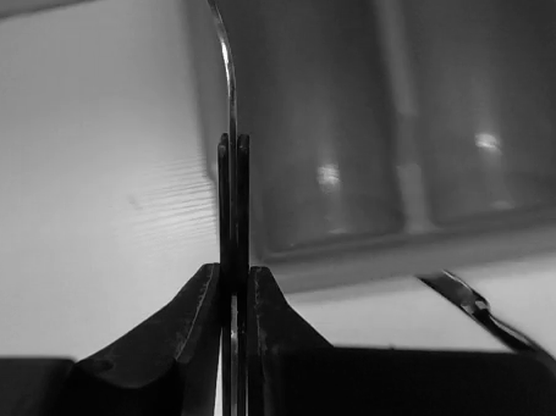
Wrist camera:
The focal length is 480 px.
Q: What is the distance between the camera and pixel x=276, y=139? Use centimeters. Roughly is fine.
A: 39 centimeters.
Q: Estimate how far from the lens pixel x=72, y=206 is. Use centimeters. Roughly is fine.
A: 41 centimeters.
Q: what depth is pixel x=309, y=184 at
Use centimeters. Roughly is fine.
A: 39 centimeters.
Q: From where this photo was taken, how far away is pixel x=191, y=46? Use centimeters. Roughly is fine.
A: 32 centimeters.
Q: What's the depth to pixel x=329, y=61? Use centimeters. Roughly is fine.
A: 40 centimeters.
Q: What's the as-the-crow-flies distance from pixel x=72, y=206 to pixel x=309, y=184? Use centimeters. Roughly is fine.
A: 21 centimeters.
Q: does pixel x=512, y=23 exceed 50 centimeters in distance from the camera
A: Nope.
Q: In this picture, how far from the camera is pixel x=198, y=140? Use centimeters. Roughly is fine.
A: 41 centimeters.
